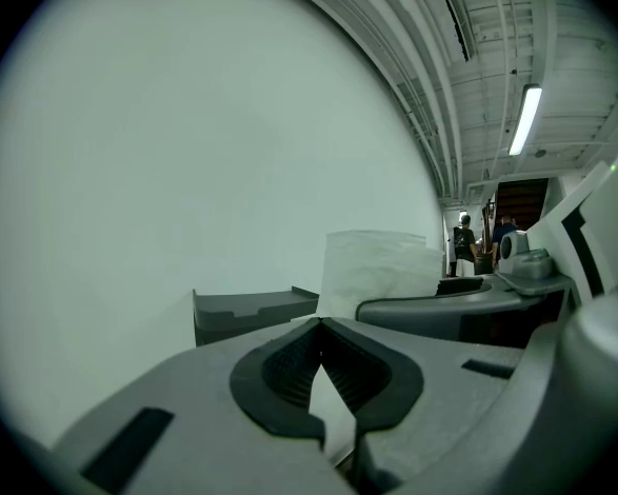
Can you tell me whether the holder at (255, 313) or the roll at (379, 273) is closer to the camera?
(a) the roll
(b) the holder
a
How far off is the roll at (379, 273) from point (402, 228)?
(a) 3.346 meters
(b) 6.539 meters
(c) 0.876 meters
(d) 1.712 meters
c
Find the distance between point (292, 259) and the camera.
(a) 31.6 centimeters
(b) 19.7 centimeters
a
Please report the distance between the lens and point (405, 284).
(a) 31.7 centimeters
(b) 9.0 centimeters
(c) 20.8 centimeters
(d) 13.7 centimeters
b
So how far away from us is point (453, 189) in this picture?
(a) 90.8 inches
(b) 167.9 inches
a
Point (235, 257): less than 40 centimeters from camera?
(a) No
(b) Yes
b
